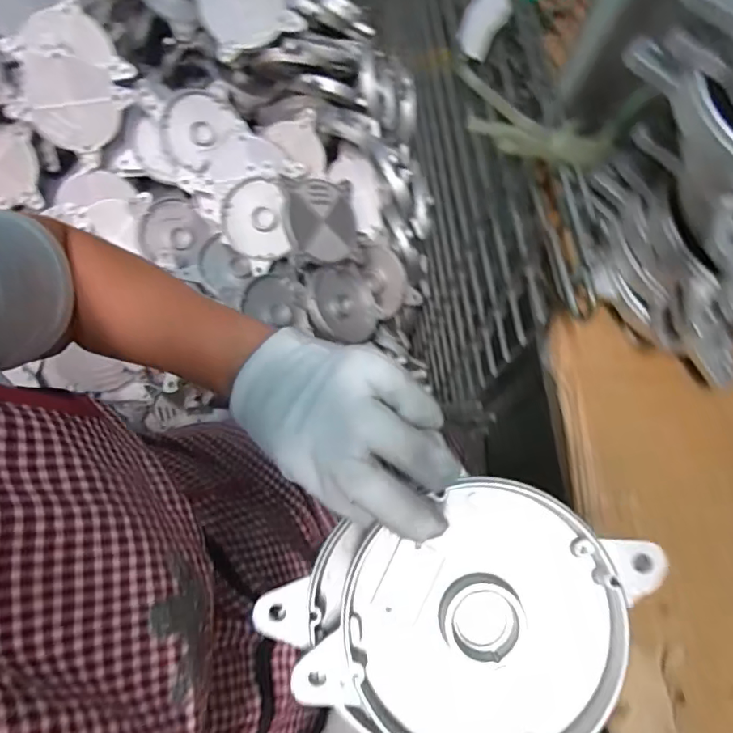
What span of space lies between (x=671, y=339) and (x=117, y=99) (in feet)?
2.847

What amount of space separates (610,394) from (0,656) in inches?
16.60

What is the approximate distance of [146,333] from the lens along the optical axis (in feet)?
1.145

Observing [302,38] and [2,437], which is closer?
[2,437]

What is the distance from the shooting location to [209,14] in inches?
34.54

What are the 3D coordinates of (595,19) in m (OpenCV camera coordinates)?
(0.164, -0.249, 0.377)

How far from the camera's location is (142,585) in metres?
0.251

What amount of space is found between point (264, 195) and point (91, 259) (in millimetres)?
555

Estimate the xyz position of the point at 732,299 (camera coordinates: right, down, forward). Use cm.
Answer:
(22.8, -4.1, 32.5)

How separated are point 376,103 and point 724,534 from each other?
85.2cm

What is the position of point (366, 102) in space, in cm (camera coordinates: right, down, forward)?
(0.1, -47.7, 94.3)

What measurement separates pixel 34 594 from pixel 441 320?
71.3cm

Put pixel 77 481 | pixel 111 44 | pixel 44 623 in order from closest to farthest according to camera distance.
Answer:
pixel 44 623, pixel 77 481, pixel 111 44

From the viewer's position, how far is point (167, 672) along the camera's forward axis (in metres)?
0.246

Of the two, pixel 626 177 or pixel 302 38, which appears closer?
pixel 626 177

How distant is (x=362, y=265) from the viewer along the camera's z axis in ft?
3.067

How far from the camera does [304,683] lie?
258 millimetres

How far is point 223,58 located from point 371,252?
40.1 centimetres

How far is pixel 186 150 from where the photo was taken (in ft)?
3.009

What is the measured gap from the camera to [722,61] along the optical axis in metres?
0.268

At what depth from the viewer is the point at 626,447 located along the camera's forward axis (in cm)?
41.0

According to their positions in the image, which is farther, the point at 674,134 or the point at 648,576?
the point at 674,134

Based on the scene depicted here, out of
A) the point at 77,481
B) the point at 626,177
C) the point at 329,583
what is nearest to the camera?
the point at 77,481
